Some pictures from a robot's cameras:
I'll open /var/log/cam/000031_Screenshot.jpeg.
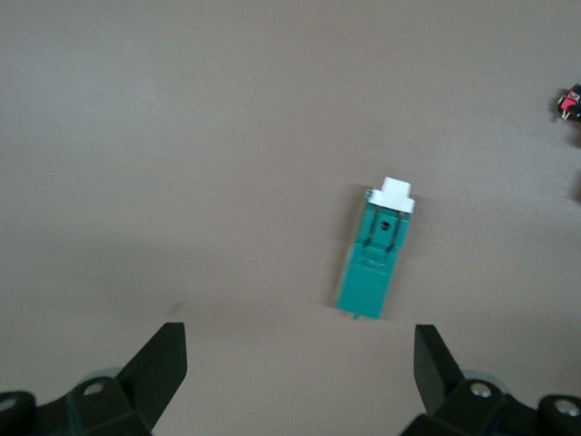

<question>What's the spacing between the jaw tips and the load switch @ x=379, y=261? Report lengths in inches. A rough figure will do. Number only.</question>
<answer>8</answer>
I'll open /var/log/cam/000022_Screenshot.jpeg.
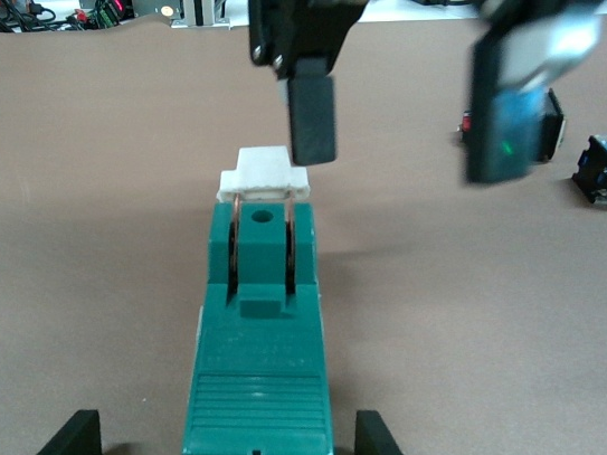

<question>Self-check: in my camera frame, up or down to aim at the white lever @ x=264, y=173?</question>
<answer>up</answer>
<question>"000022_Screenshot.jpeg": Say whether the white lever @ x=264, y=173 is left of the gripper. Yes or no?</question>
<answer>No</answer>
